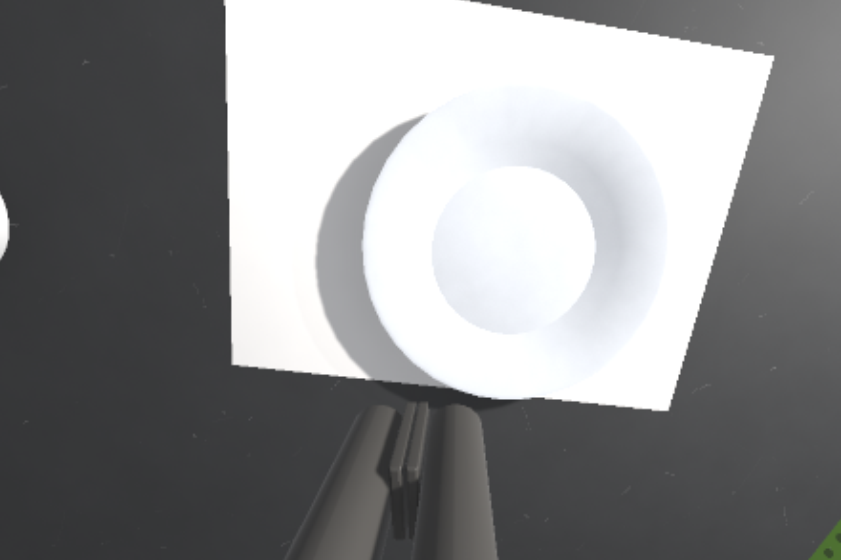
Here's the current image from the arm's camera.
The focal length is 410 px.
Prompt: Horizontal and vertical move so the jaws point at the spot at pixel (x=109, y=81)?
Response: 0.195 m to the left, 0.128 m up.

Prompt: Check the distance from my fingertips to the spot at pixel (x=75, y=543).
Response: 0.400 m.

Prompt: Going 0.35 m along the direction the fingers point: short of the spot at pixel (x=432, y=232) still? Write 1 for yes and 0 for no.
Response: 0

